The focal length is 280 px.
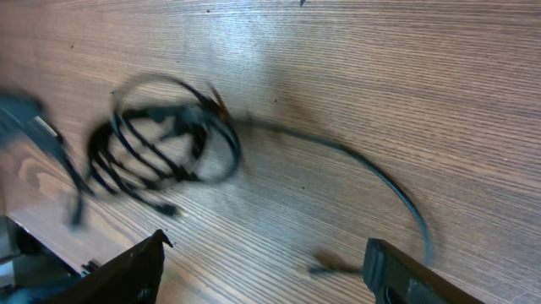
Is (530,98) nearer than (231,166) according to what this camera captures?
Yes

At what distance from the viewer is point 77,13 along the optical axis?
1.339ft

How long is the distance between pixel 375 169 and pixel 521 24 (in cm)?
13.5

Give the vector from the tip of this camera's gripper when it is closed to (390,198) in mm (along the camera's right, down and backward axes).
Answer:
(106, 6, -142)

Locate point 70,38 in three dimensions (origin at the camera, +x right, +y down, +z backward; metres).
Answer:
(-0.311, -0.179, -0.428)

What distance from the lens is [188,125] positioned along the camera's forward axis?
1.104 ft

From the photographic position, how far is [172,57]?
1.082 ft

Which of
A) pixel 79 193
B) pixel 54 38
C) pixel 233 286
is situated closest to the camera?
pixel 233 286

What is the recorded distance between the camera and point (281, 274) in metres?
0.31

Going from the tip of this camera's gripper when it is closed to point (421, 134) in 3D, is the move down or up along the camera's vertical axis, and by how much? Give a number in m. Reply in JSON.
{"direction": "up", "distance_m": 0.048}

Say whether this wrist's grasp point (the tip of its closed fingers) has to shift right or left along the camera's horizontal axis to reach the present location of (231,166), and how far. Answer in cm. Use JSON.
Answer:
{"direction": "left", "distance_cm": 4.2}

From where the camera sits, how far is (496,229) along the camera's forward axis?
203mm

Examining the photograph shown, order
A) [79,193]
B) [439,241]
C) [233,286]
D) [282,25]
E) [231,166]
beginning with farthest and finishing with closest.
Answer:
[79,193], [233,286], [231,166], [282,25], [439,241]

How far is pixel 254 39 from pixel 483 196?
0.24 metres

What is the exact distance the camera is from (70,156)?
495 mm

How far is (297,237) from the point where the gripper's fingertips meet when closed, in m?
0.21

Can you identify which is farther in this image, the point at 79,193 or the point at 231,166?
the point at 79,193

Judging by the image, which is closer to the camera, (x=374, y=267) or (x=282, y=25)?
(x=374, y=267)

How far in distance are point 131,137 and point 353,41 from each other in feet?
1.07

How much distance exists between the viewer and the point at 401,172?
229 millimetres

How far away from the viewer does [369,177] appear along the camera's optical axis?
9.52 inches

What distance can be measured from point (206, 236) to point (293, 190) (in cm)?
15.0

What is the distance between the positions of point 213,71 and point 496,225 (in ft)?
0.95

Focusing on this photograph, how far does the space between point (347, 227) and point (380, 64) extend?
14.9cm

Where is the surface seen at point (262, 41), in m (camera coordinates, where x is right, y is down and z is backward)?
(-0.005, -0.108, -0.269)

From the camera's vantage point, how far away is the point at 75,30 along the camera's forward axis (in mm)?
417

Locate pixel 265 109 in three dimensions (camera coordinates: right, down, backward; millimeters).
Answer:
(-3, -43, -281)
